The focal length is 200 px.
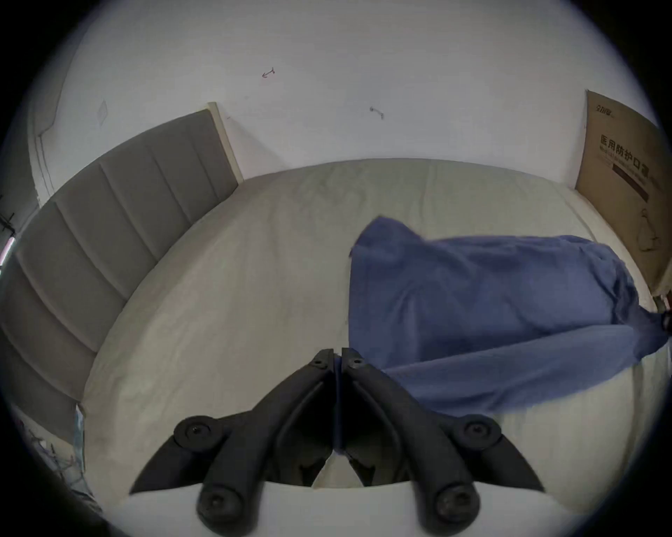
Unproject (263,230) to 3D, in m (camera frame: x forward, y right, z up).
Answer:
(0.369, -0.144, 0.077)

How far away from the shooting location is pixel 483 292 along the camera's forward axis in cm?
18.2

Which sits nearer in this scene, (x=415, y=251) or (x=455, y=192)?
(x=415, y=251)

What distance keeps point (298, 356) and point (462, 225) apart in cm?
30.7

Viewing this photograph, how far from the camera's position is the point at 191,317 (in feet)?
0.79

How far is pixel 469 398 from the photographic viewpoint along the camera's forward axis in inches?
4.65

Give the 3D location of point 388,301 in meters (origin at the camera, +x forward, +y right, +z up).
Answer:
(0.205, 0.055, -0.034)

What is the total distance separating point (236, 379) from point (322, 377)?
147mm

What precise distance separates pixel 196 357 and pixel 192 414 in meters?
0.07

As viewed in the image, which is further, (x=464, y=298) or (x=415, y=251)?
(x=415, y=251)

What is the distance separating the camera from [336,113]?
0.52 meters

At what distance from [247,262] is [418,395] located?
0.975 feet

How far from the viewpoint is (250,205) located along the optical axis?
19.10 inches

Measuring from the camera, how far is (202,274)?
30.8 cm

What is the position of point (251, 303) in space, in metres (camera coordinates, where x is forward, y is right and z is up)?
(0.241, -0.111, -0.044)

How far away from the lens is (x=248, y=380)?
0.552 feet

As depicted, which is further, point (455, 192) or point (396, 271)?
point (455, 192)

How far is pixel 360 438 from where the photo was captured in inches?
2.73

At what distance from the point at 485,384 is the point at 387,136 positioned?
68.7 cm

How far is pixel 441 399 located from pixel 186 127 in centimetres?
86.8

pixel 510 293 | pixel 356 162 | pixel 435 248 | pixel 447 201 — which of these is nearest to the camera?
pixel 510 293

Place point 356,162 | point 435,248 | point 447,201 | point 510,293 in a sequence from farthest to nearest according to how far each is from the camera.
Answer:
point 356,162 → point 447,201 → point 435,248 → point 510,293

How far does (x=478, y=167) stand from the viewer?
0.47 m
